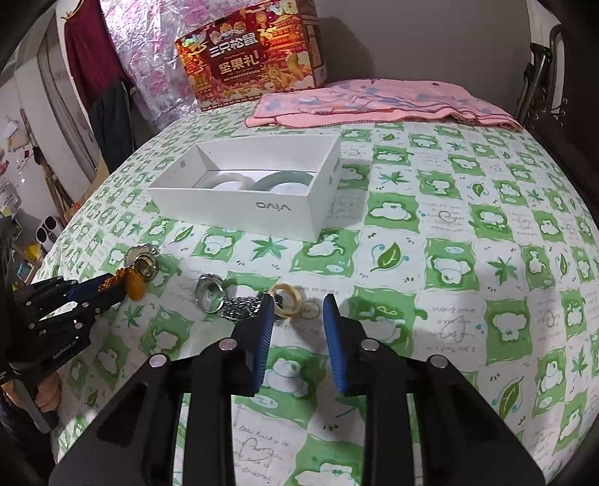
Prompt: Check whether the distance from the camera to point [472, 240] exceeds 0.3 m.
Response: Nope

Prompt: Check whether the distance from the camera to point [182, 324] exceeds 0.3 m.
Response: Nope

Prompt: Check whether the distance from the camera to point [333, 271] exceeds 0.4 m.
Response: Nope

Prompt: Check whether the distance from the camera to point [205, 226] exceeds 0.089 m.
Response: Yep

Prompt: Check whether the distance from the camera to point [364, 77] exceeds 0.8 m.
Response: Nope

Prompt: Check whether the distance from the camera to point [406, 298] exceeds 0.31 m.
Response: Nope

